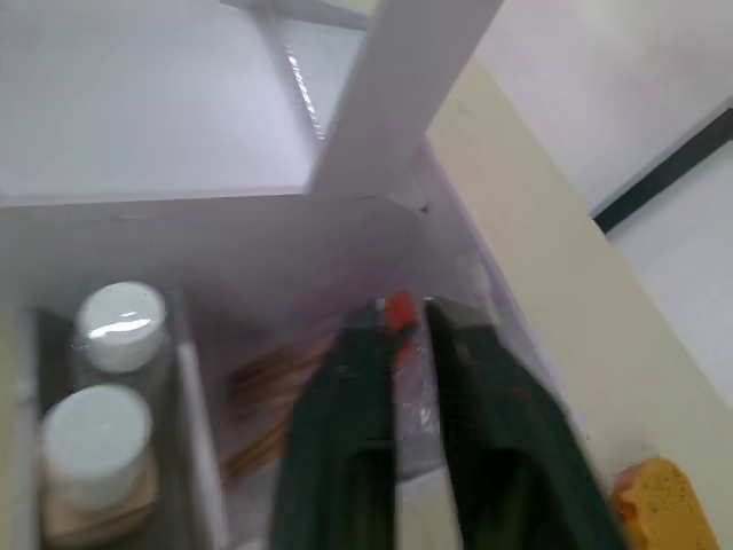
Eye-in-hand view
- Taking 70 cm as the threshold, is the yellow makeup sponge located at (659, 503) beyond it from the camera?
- Nope
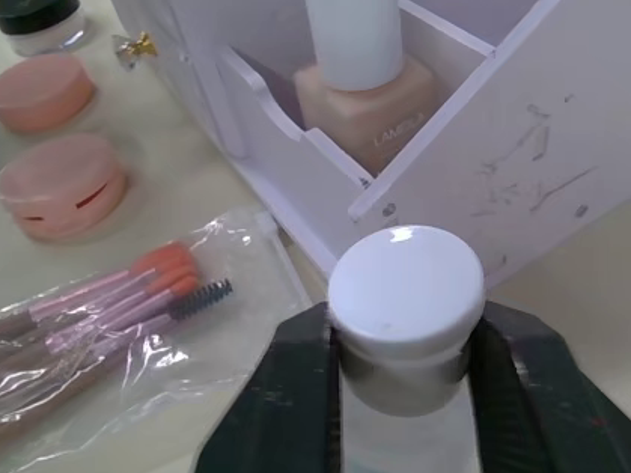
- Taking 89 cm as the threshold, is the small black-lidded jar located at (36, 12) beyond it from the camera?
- Nope
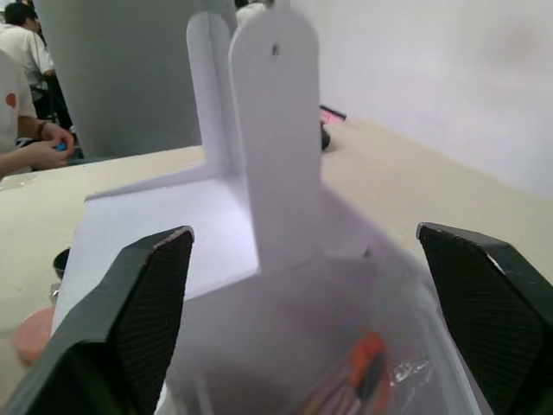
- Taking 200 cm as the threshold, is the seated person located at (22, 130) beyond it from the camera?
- Nope
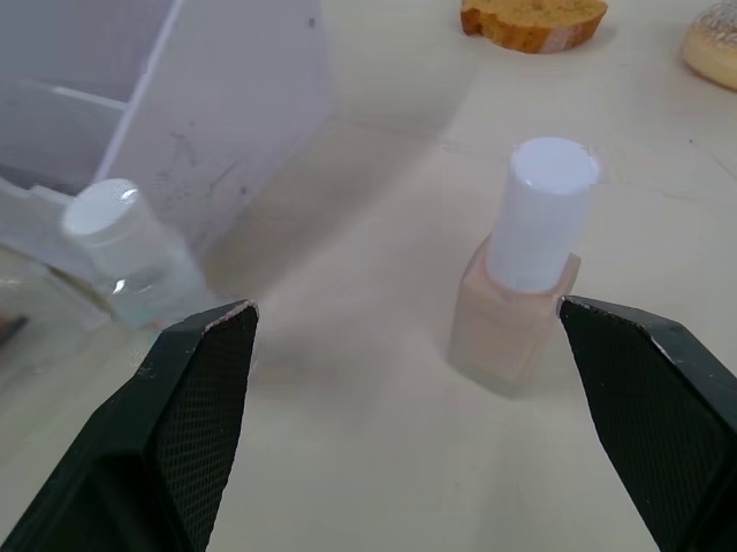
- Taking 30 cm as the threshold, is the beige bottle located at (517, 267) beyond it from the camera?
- Nope
